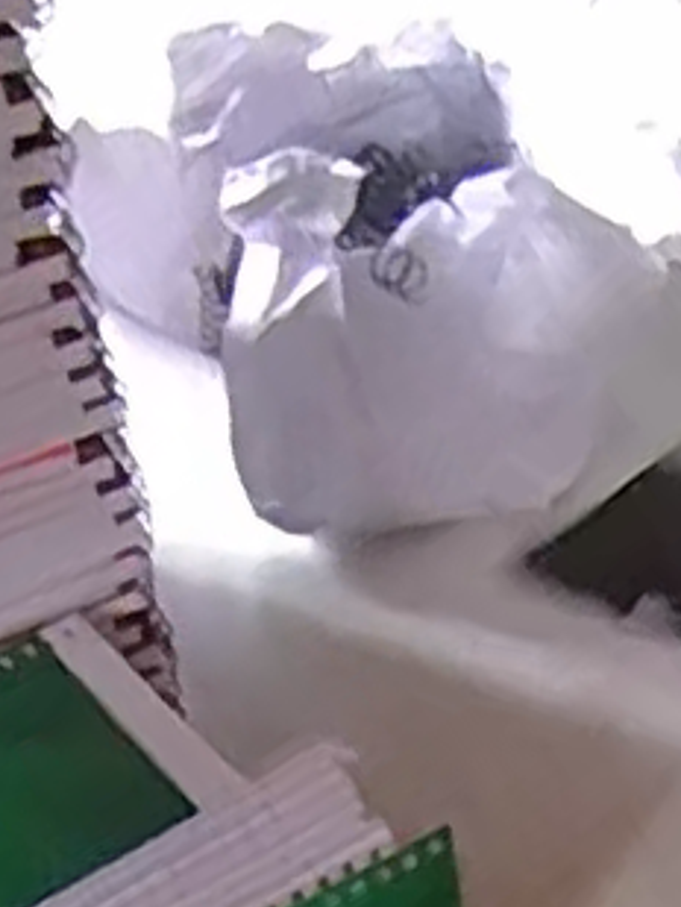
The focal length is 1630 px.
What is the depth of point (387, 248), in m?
0.49
